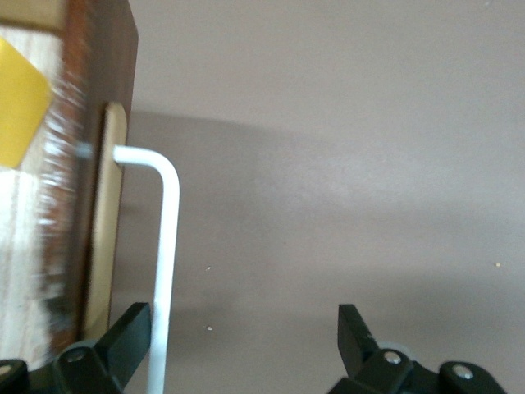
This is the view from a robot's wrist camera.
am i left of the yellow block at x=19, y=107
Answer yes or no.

No.

